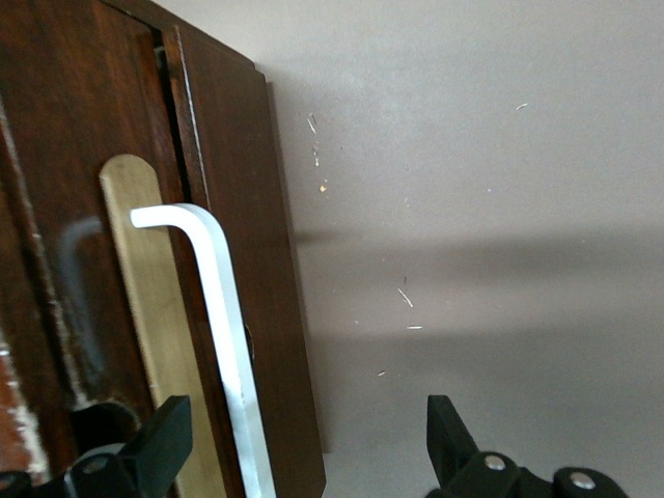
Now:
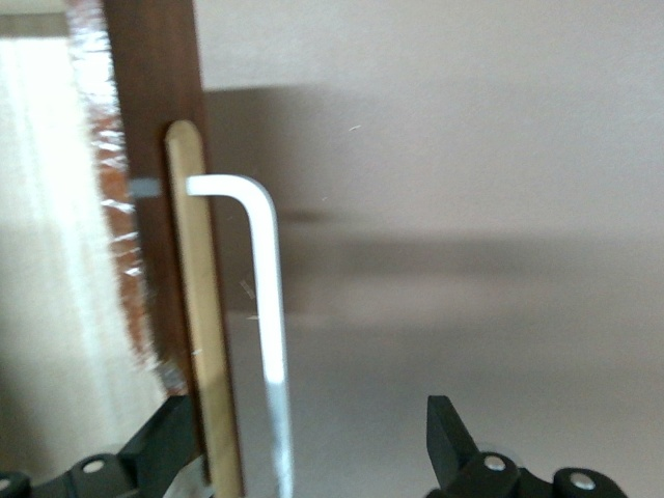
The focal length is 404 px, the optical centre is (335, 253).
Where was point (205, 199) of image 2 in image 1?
moved
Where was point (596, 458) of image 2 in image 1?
out of view
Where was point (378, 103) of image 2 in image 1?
[550, 72]
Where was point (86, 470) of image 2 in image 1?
on the gripper
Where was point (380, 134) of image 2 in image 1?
[554, 107]
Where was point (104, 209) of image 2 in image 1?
moved
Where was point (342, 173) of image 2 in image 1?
[510, 158]
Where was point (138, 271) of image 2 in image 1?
moved
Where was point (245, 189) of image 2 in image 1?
moved
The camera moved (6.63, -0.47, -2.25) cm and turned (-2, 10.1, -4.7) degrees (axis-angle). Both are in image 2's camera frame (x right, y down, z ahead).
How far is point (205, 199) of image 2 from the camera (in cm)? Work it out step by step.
In image 1: it moved, so can't triangulate
Depth ≈ 14.9 cm
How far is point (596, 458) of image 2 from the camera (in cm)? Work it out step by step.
In image 1: out of view, so can't triangulate
Depth ≈ 33.7 cm
